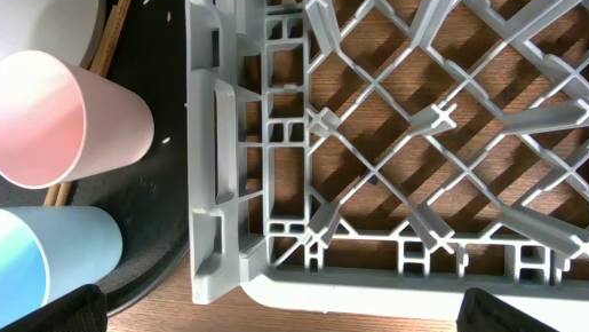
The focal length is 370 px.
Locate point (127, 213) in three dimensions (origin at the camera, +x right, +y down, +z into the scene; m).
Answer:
(-0.133, 0.038, 0.289)

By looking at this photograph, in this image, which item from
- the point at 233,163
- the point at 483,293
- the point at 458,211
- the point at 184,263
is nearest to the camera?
the point at 483,293

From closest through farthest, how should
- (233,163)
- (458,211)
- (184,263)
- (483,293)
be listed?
1. (483,293)
2. (233,163)
3. (458,211)
4. (184,263)

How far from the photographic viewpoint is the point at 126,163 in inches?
10.49

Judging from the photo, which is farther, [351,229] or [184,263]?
[184,263]

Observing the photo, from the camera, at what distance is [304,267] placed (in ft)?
0.84

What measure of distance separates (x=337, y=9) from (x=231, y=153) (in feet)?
0.41

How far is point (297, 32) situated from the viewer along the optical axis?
0.825ft

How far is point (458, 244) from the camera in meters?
0.24

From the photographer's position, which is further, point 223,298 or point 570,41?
point 223,298

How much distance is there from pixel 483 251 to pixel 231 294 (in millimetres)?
178

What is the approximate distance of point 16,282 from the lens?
0.815 feet

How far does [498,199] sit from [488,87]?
0.07 metres

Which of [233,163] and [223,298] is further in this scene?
[223,298]

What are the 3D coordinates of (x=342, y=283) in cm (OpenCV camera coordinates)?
(3.1, 7.5, 23.8)

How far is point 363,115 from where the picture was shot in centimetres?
25.2

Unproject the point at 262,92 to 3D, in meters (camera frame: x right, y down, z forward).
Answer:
(-0.022, -0.050, 0.250)

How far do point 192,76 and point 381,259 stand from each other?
0.17 metres

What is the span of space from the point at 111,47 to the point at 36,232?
0.15 m

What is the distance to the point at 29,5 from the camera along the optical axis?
29.5 cm

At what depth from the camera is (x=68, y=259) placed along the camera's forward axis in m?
0.23

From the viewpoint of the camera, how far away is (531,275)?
0.760ft

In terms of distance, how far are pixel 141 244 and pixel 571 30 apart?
326 millimetres
